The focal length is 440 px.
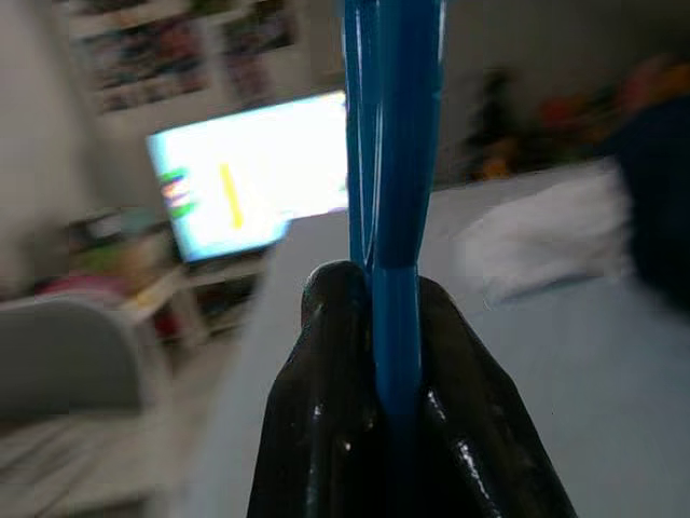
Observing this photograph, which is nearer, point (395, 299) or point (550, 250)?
point (395, 299)

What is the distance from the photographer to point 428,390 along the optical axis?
61 mm

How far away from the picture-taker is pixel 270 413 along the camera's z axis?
2.44 inches

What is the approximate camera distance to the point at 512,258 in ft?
1.355

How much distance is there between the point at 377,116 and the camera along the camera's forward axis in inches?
2.38

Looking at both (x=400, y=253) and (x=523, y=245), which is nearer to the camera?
(x=400, y=253)

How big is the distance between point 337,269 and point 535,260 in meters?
0.354

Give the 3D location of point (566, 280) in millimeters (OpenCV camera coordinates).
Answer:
(177, 17, 359)

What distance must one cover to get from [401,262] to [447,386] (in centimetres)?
1.8

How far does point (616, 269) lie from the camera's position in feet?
1.178

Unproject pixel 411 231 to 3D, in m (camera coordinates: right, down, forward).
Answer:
(0.008, -0.004, 0.061)

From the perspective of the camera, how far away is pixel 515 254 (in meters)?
0.416

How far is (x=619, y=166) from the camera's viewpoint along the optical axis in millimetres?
374

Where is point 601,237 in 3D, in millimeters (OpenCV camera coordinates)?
(228, -19, 398)

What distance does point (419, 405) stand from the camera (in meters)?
0.062

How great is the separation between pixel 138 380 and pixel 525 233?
54.5 centimetres

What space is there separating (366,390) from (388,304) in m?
0.012

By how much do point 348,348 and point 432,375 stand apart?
0.013 metres

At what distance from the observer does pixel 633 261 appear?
36.4cm

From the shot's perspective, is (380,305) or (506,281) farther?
(506,281)
